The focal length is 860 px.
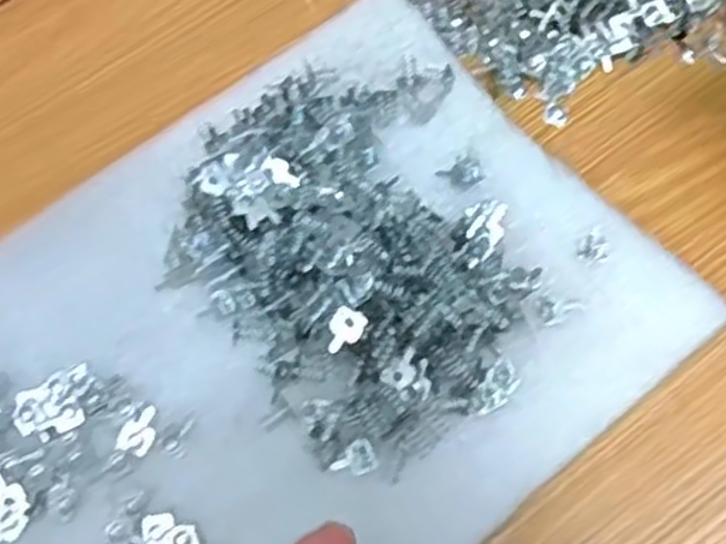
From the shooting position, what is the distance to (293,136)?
302 millimetres

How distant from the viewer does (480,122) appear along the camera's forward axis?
31.6cm

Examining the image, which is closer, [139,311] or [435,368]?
[435,368]

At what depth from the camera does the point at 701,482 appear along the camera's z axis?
0.879ft

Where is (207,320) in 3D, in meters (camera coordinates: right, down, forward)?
(-0.053, 0.016, 0.296)

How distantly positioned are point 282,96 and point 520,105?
0.091m

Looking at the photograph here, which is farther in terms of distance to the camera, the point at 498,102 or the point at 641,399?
the point at 498,102

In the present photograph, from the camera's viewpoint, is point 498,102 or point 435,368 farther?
point 498,102

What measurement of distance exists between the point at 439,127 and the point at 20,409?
0.174 m

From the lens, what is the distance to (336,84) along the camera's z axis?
32.2 centimetres

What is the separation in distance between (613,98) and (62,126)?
219mm

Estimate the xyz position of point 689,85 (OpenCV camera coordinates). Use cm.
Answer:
(12.8, -7.3, 32.5)

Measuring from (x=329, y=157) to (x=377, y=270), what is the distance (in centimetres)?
4.9

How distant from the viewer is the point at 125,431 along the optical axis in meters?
0.285

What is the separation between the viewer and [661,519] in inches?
10.50

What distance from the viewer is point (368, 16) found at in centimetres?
33.8

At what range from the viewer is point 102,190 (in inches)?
13.03

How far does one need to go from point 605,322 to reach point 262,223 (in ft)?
0.391

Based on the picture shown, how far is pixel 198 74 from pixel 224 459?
0.160 metres

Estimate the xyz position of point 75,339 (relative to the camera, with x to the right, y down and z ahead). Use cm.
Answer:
(-9.8, 2.3, 30.2)

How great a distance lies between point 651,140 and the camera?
31.7 cm
